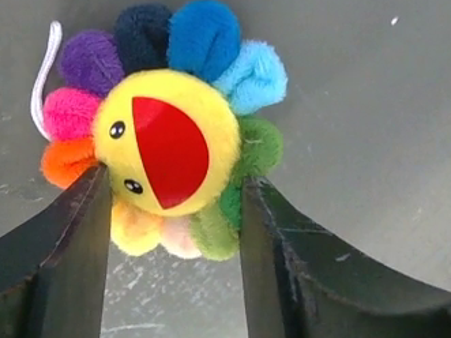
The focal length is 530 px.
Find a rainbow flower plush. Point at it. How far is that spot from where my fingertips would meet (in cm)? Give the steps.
Where the fingertips would meet: at (173, 180), depth: about 14.9 cm
Rainbow flower plush: at (161, 97), depth: about 12.4 cm
Forward = object depth - fingertip depth = 12.4 - 14.9 = -2.5 cm
Right of the fingertips: about -0.3 cm
Down from the fingertips: about -2.2 cm
Total distance = sqrt(forward^2 + right^2 + down^2) = sqrt((-2.5)^2 + (-0.3)^2 + (-2.2)^2) = 3.3 cm
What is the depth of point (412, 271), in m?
0.18
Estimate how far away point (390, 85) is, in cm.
16.2
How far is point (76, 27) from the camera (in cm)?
14.4
